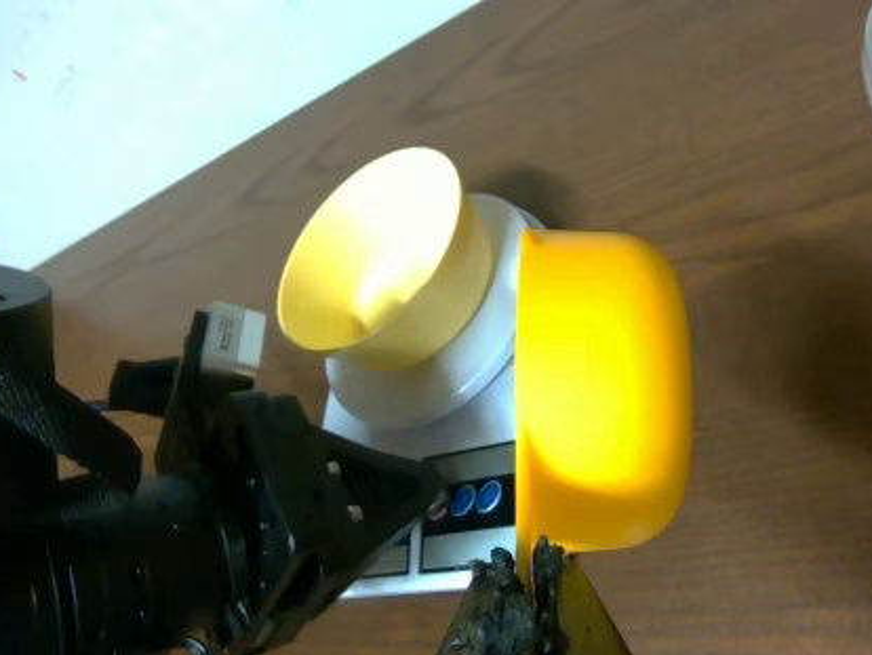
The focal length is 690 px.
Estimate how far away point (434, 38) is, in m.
0.586
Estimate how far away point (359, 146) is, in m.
0.570
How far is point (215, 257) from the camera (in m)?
0.619
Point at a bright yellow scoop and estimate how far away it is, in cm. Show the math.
Location: (603, 325)
Edge pixels: (601, 233), (605, 547)
Size in pixels = √((605 - 601)² + (547 - 233)²) = 314 px
Actual size ≈ 5.5 cm
Depth = focal length · actual size / size in pixels = 690 · 5.5 / 314 = 12.1 cm
